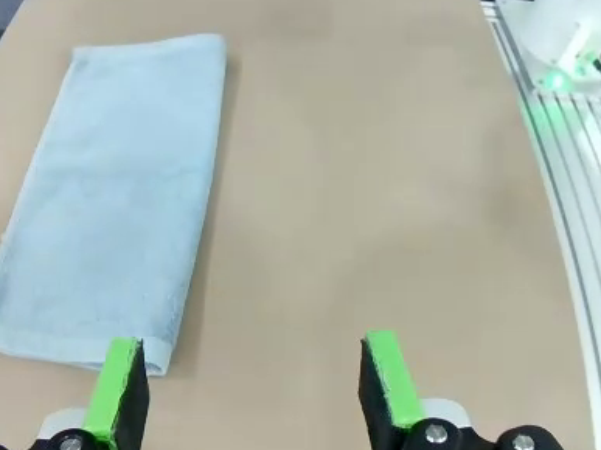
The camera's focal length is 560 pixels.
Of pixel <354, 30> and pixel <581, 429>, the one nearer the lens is pixel <581, 429>.
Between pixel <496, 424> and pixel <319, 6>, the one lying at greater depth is pixel <319, 6>.
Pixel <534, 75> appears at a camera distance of 31.2 in.
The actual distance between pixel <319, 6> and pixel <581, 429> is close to 20.8 in.
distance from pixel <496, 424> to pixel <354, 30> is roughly 17.5 in
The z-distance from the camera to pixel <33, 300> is 16.1 in.
